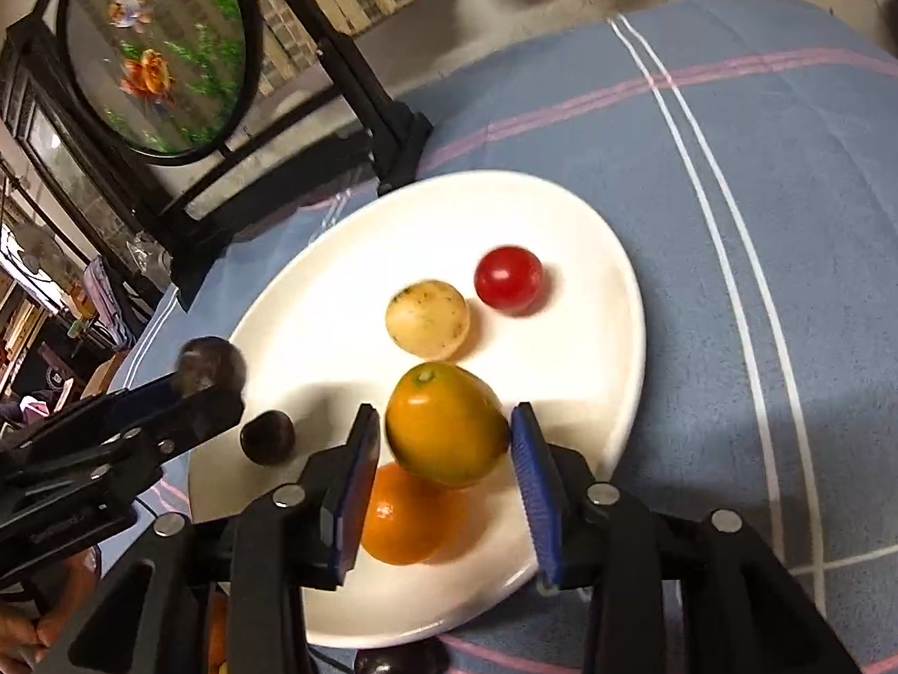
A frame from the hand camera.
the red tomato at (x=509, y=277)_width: 3.0 cm.
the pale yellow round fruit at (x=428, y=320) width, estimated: 3.7 cm.
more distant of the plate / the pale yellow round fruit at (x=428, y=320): The plate.
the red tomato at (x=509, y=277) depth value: 17.9 cm.
